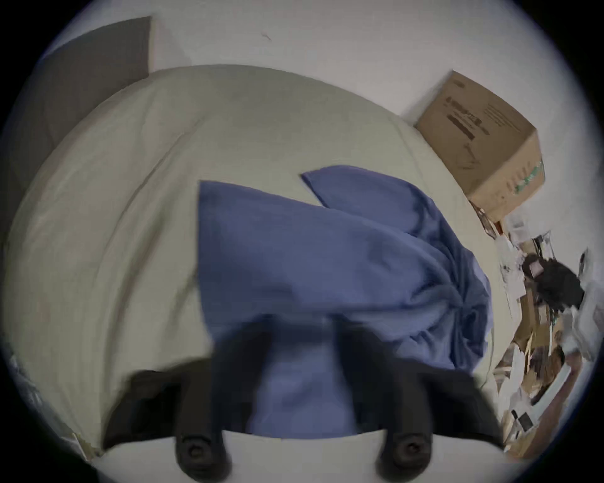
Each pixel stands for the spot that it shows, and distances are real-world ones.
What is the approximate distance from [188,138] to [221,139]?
0.169 feet

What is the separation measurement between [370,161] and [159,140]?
0.359 metres

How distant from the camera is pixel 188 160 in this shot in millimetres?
178

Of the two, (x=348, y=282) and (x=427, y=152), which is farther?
(x=427, y=152)

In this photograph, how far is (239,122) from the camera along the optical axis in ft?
0.798

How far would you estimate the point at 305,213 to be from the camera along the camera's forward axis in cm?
18.1

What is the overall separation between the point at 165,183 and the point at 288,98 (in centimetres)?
37.9

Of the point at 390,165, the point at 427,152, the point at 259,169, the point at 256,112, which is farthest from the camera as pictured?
the point at 427,152

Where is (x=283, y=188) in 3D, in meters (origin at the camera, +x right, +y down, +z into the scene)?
(-0.021, -0.061, 0.199)

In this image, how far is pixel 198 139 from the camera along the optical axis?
7.86 inches

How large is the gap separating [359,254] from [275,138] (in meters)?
0.211

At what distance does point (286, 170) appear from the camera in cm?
21.5

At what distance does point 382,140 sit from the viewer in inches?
15.38

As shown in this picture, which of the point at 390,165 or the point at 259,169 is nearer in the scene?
the point at 259,169

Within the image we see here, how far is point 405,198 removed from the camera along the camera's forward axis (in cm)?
23.5

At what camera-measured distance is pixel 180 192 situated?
15.6cm

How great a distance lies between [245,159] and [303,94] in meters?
0.394

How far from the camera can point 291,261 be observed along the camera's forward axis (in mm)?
153

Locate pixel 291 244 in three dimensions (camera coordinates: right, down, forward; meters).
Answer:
(-0.010, 0.002, 0.160)

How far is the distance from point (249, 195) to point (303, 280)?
0.100 metres

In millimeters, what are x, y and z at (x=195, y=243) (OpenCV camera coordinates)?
(-94, 1, 140)

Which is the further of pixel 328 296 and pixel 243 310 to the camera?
pixel 328 296

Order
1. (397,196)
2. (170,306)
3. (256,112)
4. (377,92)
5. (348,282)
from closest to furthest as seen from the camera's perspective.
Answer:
(170,306) → (348,282) → (397,196) → (256,112) → (377,92)
